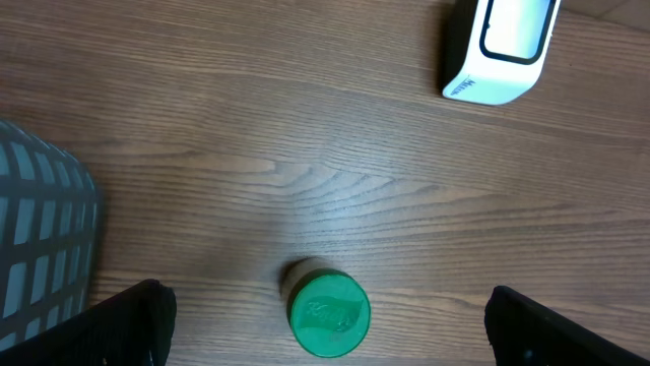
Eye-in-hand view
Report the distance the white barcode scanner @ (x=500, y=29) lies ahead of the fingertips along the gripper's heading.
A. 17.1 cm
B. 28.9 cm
B. 28.9 cm
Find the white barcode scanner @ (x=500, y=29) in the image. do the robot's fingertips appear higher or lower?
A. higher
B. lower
B. lower
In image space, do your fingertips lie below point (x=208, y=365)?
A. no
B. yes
A. no
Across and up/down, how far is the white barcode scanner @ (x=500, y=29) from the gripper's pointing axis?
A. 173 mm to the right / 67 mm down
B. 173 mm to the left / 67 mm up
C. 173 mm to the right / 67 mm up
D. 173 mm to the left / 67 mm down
C. 173 mm to the right / 67 mm up
